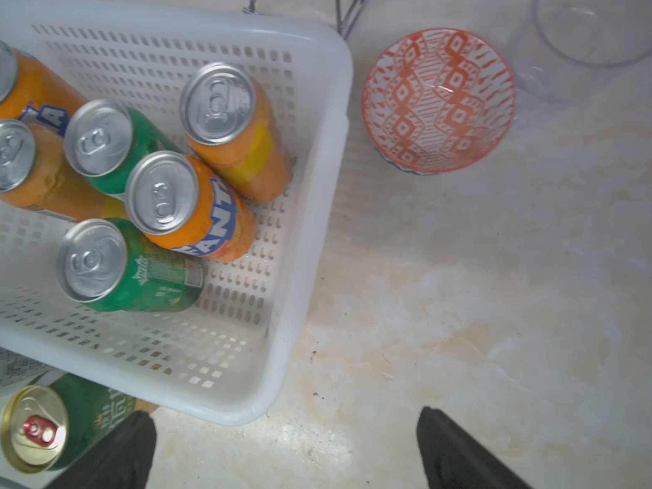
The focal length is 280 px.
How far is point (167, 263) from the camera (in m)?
0.214
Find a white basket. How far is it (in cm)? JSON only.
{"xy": [203, 360], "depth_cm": 21.9}
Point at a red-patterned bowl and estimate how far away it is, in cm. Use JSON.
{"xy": [440, 91], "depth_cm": 25.9}
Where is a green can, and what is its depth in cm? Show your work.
Position in the image: (111, 136)
Edges: (85, 176), (144, 115)
Size in the image = √((144 - 85)² + (176 - 115)²) = 85 px
Physical size ≈ 5.7 cm
Depth = focal length × physical size / size in the image = 280 × 5.7 / 85 = 18.8 cm
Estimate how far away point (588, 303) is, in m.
0.237
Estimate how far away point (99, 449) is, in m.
0.072
